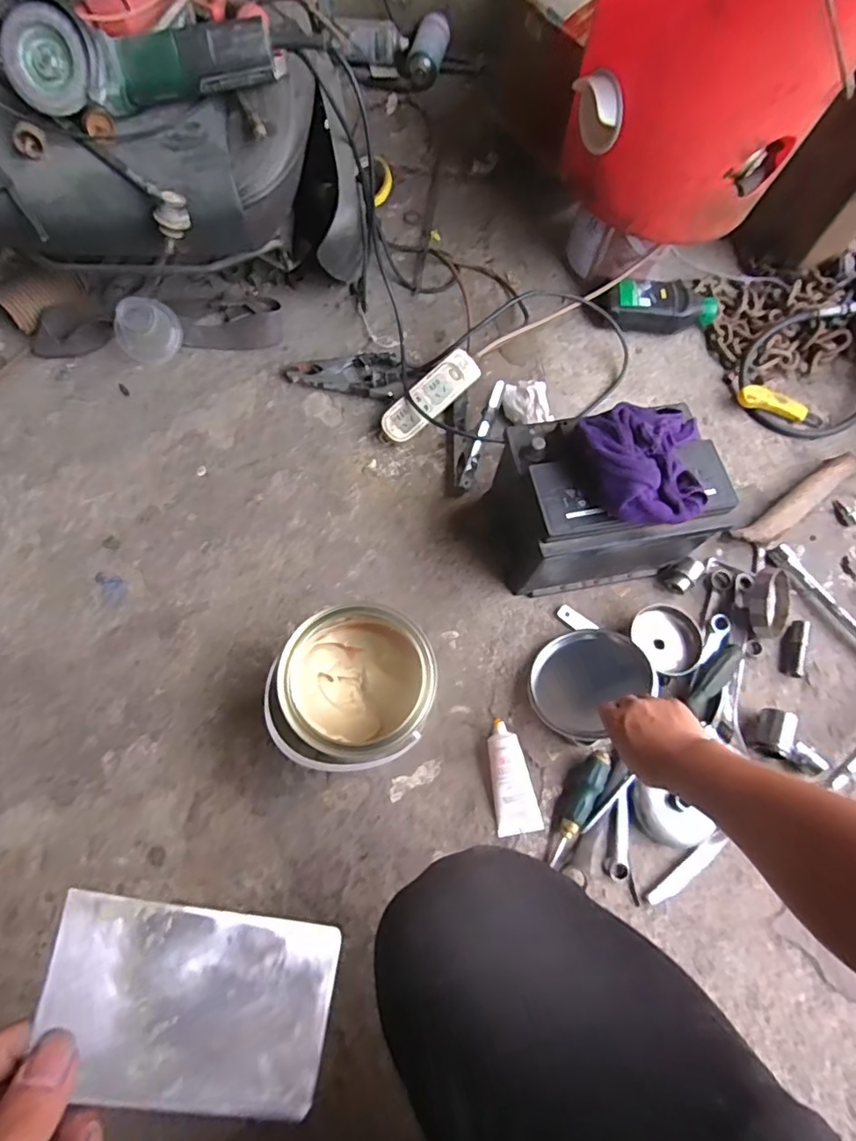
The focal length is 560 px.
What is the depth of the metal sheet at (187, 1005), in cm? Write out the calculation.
Endpoints: (40, 991), (326, 1032)
Actual span: about 13.9 cm
Span in the image = sqrt((326 - 40)^2 + (1032 - 991)^2) = 289 px
Depth = focal length * actual span / span in the image = 560 * 13.9 / 289 = 26.9 cm
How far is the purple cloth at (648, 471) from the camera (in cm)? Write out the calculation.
Endpoints: (573, 437), (698, 437)
Actual span: about 13.4 cm
Span in the image = 698 - 573 = 125 px
Depth = focal length * actual span / span in the image = 560 * 13.4 / 125 = 60.0 cm
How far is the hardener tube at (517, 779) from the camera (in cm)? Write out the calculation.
Endpoints: (501, 719), (520, 836)
Actual span: about 14.4 cm
Span in the image = sqrt((520 - 501)^2 + (836 - 719)^2) = 119 px
Depth = focal length * actual span / span in the image = 560 * 14.4 / 119 = 67.8 cm
